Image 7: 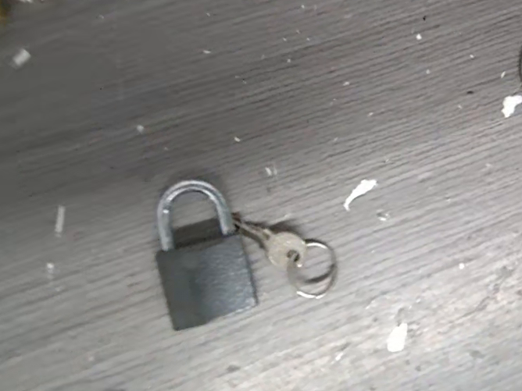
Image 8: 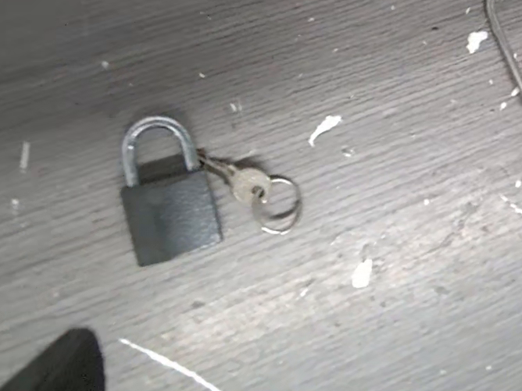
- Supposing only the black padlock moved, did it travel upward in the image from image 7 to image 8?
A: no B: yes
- B
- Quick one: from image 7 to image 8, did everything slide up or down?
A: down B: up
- B
